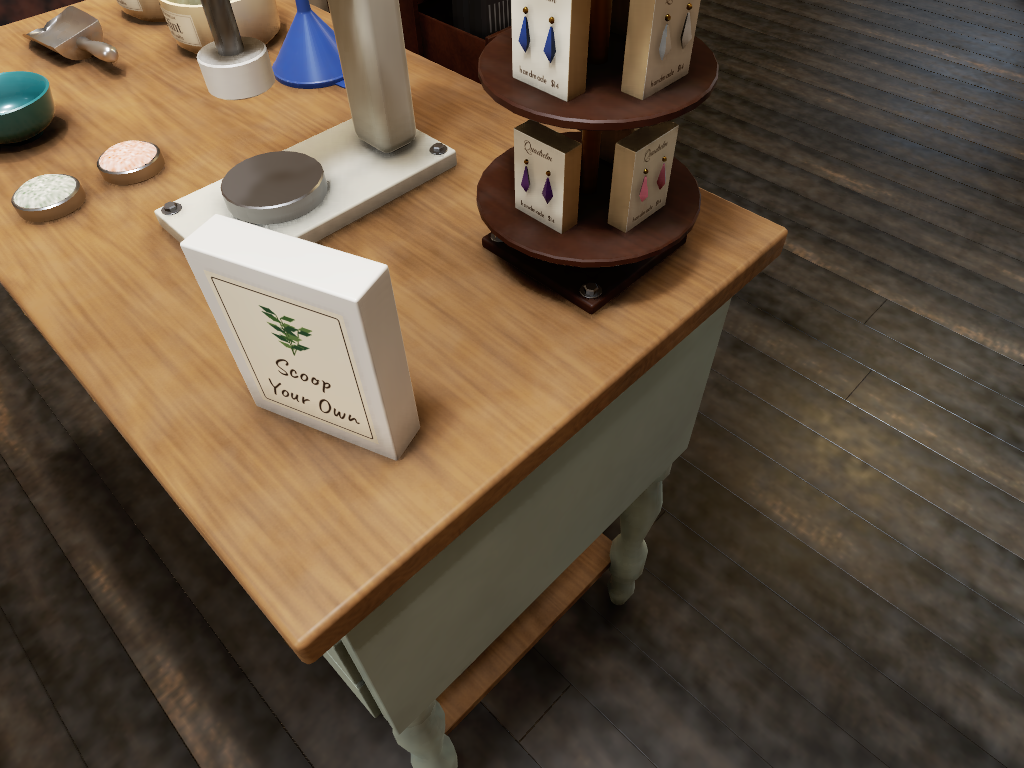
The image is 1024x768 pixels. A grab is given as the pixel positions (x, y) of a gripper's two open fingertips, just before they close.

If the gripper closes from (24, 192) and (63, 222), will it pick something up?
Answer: Yes

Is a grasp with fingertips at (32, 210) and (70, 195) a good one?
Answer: No

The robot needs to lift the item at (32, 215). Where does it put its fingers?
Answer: [[7, 218], [93, 187]]

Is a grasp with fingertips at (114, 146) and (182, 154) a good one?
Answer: No

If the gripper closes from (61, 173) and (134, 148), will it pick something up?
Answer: No

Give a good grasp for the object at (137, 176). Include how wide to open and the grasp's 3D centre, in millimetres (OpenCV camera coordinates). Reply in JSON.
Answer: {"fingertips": [[93, 179], [172, 155]], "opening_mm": 85, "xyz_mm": [-415, -238, 765]}

